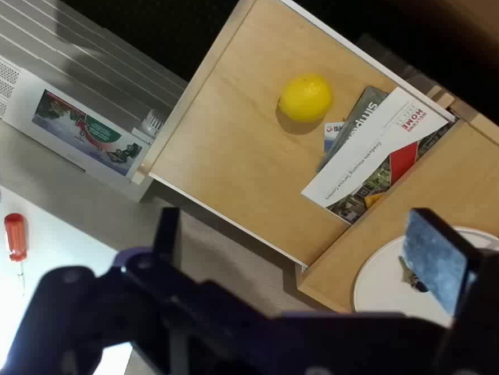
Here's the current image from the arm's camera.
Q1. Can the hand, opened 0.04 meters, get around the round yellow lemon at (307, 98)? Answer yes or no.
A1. No.

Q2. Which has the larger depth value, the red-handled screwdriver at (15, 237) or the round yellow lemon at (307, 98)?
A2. The red-handled screwdriver.

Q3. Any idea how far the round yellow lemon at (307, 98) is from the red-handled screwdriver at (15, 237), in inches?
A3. 19.7 inches.

